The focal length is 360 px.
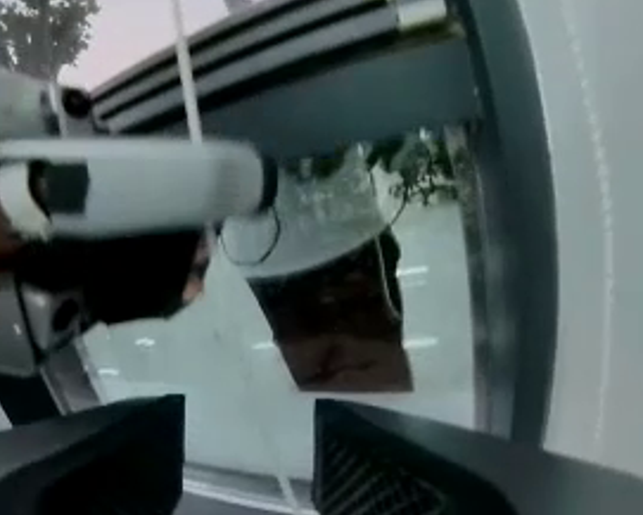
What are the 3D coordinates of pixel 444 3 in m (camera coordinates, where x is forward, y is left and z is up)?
(0.213, -0.092, 0.171)

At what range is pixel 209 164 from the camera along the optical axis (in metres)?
0.104

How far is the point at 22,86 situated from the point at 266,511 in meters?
0.704

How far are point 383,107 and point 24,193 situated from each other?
0.243 m

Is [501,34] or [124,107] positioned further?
[124,107]

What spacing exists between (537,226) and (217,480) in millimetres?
707

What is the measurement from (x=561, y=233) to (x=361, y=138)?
15.9 cm

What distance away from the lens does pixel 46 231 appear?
110mm

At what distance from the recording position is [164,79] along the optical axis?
0.275 m

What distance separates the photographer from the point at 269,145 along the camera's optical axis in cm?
29.0

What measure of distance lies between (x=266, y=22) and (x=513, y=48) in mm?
181

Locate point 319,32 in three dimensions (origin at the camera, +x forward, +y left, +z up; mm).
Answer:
(239, -4, 167)

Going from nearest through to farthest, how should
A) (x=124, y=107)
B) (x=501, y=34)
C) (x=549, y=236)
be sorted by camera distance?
(x=501, y=34) → (x=549, y=236) → (x=124, y=107)

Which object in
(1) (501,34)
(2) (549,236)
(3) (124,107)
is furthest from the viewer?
(3) (124,107)

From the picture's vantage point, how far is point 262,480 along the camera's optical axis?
2.049 ft

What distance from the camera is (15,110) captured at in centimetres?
11.5

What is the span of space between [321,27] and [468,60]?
112mm

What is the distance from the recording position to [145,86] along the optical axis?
0.924ft

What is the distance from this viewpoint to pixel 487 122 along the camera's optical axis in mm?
242

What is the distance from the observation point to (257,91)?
274 millimetres

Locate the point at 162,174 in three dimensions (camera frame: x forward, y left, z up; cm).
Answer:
(10.1, 4.9, 2.6)

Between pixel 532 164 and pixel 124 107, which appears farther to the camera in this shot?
pixel 124 107
